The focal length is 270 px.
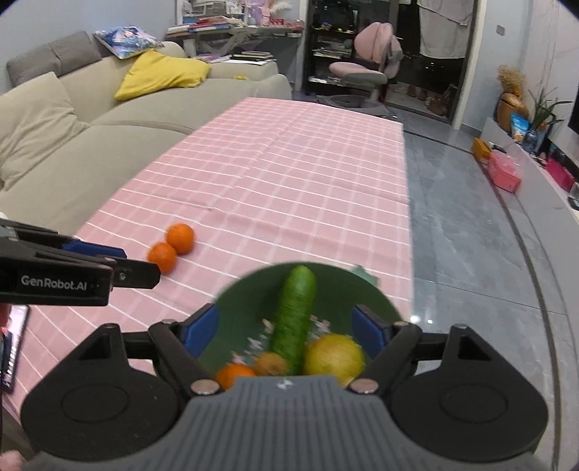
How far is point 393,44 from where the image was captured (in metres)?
1.51

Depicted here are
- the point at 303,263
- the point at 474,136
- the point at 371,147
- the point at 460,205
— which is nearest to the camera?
the point at 303,263

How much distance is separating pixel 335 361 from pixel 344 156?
510 millimetres

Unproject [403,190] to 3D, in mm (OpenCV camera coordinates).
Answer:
(247, -113, 528)

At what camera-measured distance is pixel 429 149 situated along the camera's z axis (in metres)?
1.71

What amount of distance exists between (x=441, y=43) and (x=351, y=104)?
5.206 ft

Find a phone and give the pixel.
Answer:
(14, 344)

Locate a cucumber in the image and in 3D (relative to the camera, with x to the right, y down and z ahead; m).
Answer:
[295,311], at (0.009, 0.062, 0.248)

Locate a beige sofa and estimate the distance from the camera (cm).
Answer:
(72,144), 66.7 cm

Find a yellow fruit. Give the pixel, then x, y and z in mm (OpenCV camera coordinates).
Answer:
(334, 356), at (43, 100, 225)

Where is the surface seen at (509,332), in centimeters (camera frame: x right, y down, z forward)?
(81.3, 31.9, 69.9)

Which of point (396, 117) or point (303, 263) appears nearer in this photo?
point (303, 263)

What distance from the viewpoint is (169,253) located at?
0.34 m

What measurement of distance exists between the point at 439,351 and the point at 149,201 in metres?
0.51

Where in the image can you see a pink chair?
(371, 42)

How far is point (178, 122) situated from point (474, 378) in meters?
0.94

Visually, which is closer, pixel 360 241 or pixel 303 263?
pixel 303 263

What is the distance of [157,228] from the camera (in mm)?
415

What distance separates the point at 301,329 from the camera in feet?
0.80

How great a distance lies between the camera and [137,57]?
1044 millimetres

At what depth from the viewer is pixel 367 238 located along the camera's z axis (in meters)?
0.42

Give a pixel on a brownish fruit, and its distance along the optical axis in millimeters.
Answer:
(271, 362), 214 millimeters

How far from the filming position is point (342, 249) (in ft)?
1.31
